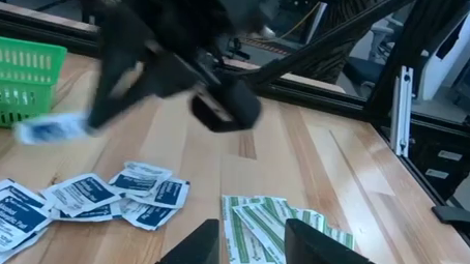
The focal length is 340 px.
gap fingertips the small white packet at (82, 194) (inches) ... 8.3
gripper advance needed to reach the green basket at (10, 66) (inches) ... 12.0
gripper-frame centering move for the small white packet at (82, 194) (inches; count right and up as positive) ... -5.0, -2.0
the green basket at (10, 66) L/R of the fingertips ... left
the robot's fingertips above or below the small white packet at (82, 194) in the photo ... below
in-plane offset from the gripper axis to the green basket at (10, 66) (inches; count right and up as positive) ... -10.1, 1.8
